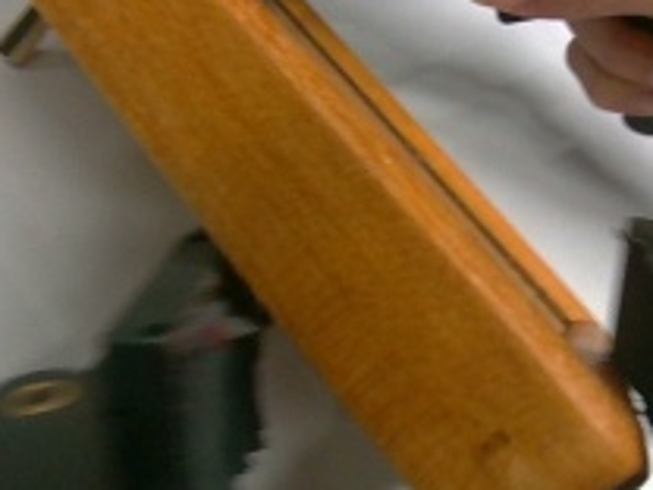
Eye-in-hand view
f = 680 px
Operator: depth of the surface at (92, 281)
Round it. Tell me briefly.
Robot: Its depth is about 15 cm.
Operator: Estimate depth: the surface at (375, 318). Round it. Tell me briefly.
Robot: Somewhere near 8 cm.
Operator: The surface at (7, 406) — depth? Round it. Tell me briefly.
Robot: It's roughly 7 cm from the lens.
